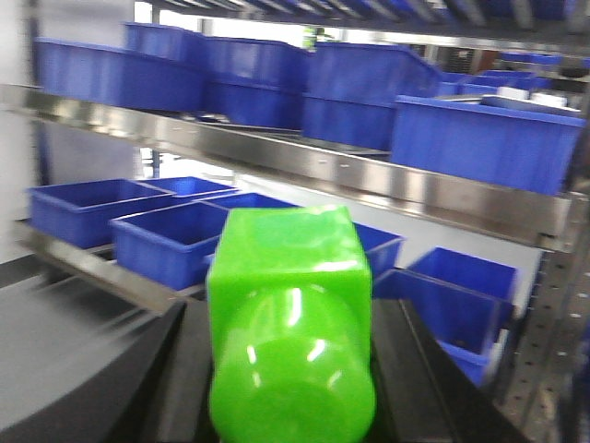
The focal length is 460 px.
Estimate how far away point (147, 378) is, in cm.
8.3
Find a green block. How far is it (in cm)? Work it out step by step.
Position in the image: (277, 268)
Edge pixels: (210, 327), (371, 324)
Size in pixels = √((371 - 210)² + (327 - 324)²) = 161 px
Physical size ≈ 3.1 cm
Distance = focal length × physical size / size in pixels = 460 × 3.1 / 161 = 8.9 cm
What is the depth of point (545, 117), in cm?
88.1
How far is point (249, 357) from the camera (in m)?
0.081
